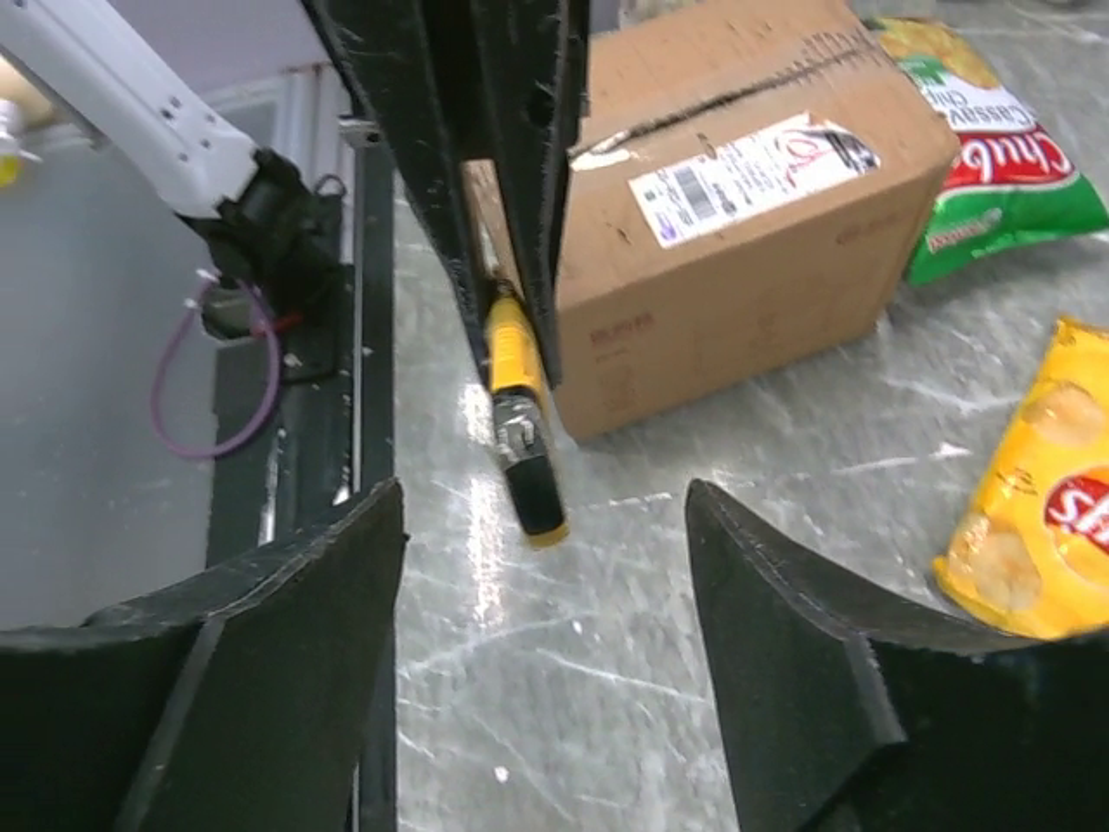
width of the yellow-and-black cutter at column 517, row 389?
11 mm
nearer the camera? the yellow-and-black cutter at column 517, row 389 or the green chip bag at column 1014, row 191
the yellow-and-black cutter
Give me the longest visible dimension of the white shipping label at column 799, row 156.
124 mm
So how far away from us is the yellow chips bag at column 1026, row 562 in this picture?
426 mm
